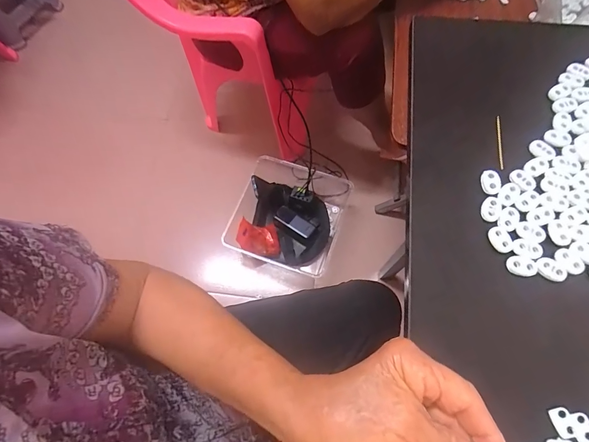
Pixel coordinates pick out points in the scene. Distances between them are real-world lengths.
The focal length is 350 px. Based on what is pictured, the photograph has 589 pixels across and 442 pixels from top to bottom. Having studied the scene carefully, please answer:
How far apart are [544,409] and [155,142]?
171.1 centimetres

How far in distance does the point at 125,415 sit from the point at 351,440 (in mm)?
150

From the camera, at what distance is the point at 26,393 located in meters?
0.188

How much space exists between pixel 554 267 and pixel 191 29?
0.846m

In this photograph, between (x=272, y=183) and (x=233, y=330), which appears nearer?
(x=233, y=330)

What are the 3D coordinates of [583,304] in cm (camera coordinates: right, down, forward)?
(22.6, 6.6, 27.0)

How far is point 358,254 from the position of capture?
117.8 centimetres

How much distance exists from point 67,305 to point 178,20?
793 mm

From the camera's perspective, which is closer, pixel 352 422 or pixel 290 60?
pixel 352 422

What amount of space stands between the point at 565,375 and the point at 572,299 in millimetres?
58

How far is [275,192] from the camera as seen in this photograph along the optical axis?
43.08 inches

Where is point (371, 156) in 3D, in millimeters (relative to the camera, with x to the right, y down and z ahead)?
(263, -220, 1177)

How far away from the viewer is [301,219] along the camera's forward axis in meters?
1.070

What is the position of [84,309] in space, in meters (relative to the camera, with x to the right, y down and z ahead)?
(-0.148, 0.062, 0.245)

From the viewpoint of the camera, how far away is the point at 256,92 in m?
1.031

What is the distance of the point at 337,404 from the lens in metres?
0.196

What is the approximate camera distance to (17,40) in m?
1.592

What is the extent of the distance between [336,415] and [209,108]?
1.234 metres

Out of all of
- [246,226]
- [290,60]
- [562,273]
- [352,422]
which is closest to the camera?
[352,422]

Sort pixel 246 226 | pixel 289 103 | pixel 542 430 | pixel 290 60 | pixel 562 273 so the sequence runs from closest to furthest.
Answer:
pixel 542 430, pixel 562 273, pixel 290 60, pixel 289 103, pixel 246 226

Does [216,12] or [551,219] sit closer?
[551,219]

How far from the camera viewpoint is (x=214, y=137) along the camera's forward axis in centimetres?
140.0

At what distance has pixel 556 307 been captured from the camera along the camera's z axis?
0.272 metres
